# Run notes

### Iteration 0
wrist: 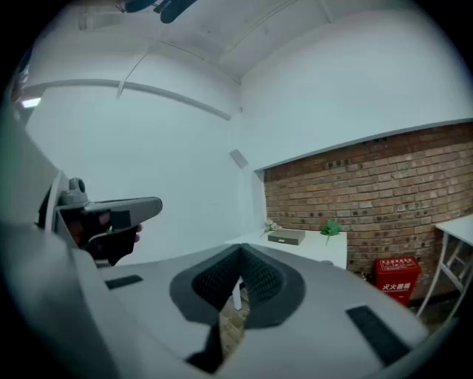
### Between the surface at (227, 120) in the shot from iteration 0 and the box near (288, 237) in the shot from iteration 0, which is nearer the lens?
box near (288, 237) in the shot from iteration 0


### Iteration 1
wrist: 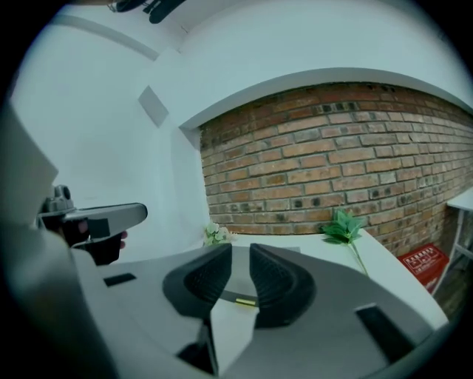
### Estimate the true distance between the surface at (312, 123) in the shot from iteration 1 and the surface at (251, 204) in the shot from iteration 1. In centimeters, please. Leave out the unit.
48.5

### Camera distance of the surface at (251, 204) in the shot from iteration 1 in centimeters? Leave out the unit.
55.1

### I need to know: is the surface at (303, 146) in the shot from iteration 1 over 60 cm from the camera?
nope

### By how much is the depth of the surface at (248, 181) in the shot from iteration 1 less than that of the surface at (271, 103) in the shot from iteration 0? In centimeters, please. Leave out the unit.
49.3

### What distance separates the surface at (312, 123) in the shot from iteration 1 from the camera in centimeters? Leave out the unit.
40.4

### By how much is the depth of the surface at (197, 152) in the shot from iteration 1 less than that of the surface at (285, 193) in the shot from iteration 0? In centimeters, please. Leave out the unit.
43.5

